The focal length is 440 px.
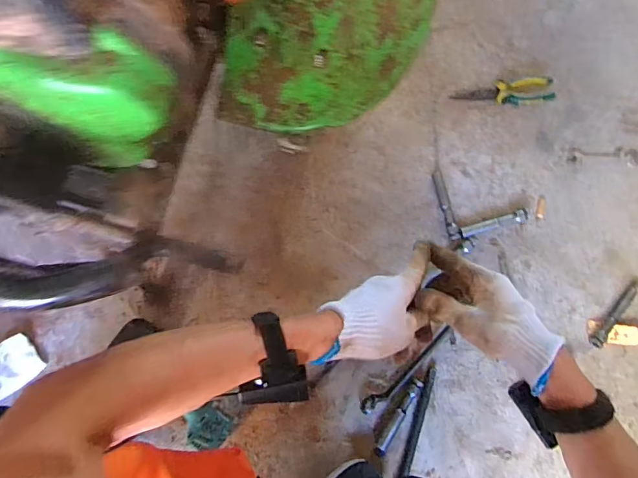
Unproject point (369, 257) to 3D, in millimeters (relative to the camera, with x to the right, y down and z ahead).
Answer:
(99, 36, 852)

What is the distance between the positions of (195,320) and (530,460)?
0.66m

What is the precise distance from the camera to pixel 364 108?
490mm

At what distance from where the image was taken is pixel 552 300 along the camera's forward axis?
33.54 inches

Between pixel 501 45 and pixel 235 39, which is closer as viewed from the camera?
pixel 235 39

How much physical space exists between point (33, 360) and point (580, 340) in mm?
997

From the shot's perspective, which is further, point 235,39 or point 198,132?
point 198,132

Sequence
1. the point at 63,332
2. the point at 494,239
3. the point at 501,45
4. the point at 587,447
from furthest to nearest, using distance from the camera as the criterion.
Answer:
the point at 501,45 > the point at 494,239 > the point at 63,332 > the point at 587,447

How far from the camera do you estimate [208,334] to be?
1.257 feet

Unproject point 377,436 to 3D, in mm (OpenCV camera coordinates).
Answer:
(104, 351, 778)

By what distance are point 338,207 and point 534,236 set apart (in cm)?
39.6

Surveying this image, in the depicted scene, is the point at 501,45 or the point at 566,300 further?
the point at 501,45

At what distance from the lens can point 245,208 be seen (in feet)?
2.82

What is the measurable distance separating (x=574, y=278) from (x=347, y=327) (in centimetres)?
63.6

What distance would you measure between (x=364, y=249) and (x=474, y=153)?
12.20 inches

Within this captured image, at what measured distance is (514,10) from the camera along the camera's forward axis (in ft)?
3.17

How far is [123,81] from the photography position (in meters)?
0.29

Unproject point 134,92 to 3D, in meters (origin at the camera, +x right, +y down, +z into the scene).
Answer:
(-0.124, -0.099, 0.296)

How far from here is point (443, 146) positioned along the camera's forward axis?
0.90m

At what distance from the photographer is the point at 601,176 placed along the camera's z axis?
0.90m

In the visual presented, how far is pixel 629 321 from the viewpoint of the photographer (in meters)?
0.85

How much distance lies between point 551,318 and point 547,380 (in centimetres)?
44.6

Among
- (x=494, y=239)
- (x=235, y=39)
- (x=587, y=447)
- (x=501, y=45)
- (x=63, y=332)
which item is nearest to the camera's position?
(x=587, y=447)
